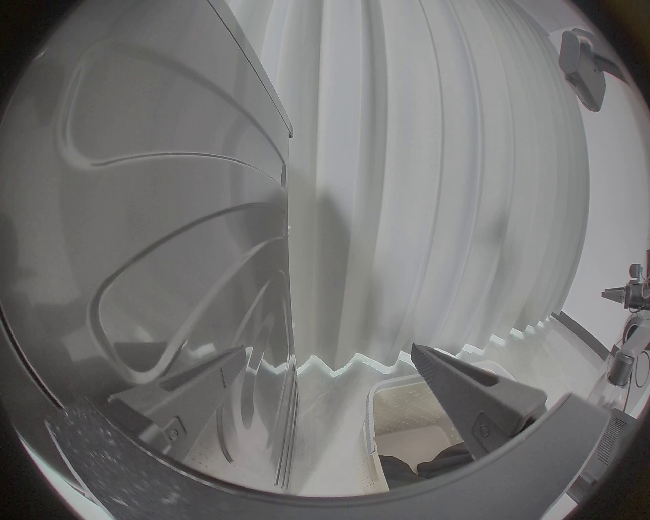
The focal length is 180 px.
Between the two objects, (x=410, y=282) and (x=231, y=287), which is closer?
(x=231, y=287)

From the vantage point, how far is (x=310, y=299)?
2.023 ft

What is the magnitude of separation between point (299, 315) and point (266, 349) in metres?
0.386

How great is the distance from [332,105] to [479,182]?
0.514m

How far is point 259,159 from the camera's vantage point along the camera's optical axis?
0.162 metres

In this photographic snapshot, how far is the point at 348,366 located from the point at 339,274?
0.474 m

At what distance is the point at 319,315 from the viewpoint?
2.098 ft

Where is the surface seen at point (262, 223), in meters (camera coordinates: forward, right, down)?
(0.192, -0.070, -0.041)

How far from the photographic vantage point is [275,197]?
22.8 centimetres

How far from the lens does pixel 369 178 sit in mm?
457

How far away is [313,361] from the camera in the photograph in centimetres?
71.6

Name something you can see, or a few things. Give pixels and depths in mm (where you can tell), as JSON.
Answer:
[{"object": "basket", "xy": [399, 406], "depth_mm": 334}, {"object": "clothes", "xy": [434, 464]}, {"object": "machine panel", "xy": [148, 202]}]

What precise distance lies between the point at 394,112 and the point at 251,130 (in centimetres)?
54.4

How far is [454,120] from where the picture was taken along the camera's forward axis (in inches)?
16.04

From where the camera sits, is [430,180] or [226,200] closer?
[226,200]

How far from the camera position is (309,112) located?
0.411 meters

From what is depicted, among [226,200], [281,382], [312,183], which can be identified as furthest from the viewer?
[312,183]

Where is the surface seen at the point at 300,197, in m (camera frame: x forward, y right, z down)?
(0.472, -0.067, -0.174)
